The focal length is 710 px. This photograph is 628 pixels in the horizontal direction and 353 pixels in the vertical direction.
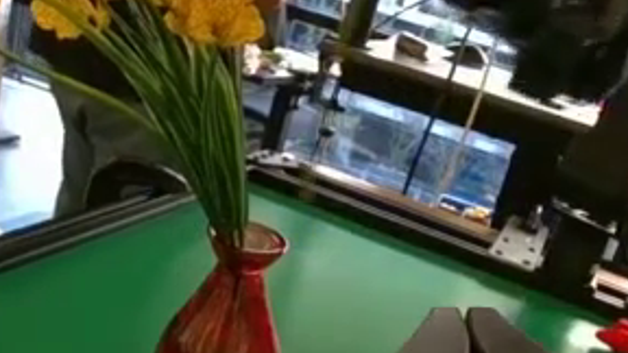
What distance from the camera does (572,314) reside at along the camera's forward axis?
664 millimetres

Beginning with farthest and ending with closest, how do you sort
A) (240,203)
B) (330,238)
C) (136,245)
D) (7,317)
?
(330,238)
(136,245)
(7,317)
(240,203)

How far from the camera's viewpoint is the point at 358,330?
53.2 cm

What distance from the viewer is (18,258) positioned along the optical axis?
494mm

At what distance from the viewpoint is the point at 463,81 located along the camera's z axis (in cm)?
104.8

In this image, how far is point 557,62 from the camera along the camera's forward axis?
44.6cm

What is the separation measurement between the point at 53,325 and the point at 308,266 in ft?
0.787

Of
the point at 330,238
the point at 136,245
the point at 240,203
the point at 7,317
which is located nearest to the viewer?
the point at 240,203

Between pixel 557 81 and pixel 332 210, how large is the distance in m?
0.368

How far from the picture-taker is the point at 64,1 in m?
0.276

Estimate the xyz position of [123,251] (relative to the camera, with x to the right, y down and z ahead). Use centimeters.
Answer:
(-14.3, 5.8, 55.3)

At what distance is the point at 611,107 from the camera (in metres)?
0.650

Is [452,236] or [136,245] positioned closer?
[136,245]

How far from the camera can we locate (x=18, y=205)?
2.503 metres

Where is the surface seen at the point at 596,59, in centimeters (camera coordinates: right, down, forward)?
(18.4, -7.6, 44.8)

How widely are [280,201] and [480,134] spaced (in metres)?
0.410

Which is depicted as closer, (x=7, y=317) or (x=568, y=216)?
(x=7, y=317)

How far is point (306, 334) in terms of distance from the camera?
505mm

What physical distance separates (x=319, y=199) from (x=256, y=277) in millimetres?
416

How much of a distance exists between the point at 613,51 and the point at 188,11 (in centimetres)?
29.3

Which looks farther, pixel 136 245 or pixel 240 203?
pixel 136 245

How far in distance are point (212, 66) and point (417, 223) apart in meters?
0.514

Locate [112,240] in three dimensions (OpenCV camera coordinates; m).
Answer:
(-0.154, 0.051, 0.565)
